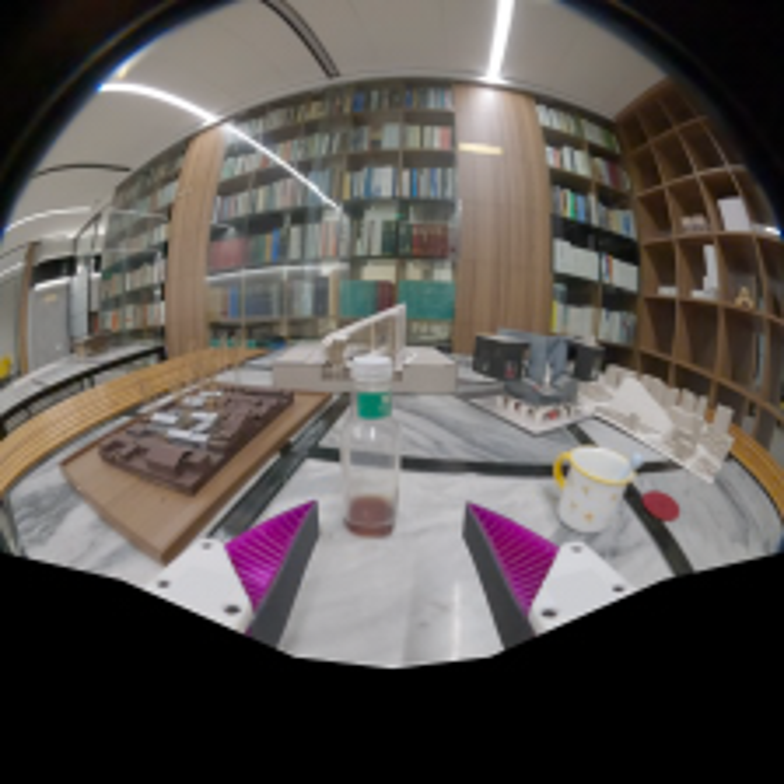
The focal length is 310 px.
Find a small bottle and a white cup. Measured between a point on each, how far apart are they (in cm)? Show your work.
Small bottle: at (372, 435), depth ~ 29.6 cm
White cup: at (593, 495), depth ~ 29.7 cm
Gap across the image ~ 27.7 cm
Depth gap = 29.7 - 29.6 = 0.1 cm
Distance = sqrt(gap across the image**2 + depth gap**2) = sqrt(27.7**2 + 0.1**2) = 27.7 cm
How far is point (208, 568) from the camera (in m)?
0.08
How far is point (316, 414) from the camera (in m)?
0.70
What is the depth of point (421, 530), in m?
0.35
